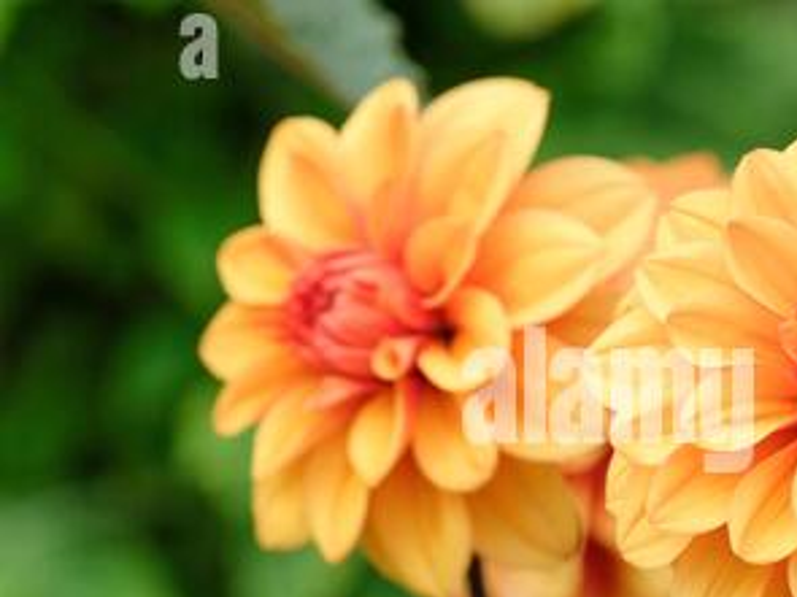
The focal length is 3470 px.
The span of the orange petal at x=476, y=147 from edge to edge is 0.8 inches.
The distance between the lens and the orange petal at x=476, y=147 is 24.7 inches.
